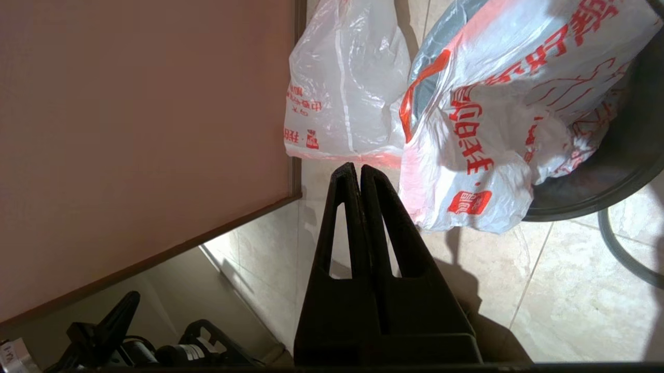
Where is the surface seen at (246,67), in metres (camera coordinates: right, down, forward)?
(-0.183, -0.251, 0.711)

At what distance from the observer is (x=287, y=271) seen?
3.754 ft

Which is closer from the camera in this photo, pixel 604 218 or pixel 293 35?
pixel 604 218

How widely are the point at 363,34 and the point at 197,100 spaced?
0.34 meters

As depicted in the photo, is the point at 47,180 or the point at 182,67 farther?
the point at 182,67

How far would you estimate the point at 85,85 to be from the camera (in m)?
0.51

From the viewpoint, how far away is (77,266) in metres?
0.58

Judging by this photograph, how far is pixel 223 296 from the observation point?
1.39m

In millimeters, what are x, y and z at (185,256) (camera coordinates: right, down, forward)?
(-635, 308, 1451)

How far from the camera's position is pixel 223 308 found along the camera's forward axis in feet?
4.44

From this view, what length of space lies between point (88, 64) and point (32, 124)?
4.55 inches

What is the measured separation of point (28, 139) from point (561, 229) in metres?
0.86

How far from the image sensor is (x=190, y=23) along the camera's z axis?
59.3cm

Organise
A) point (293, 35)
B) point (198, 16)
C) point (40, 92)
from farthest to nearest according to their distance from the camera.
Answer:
point (293, 35), point (198, 16), point (40, 92)

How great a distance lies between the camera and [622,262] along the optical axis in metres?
0.54

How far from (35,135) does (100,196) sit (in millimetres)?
135

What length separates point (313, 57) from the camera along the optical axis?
0.64 meters

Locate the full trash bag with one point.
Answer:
[493, 134]
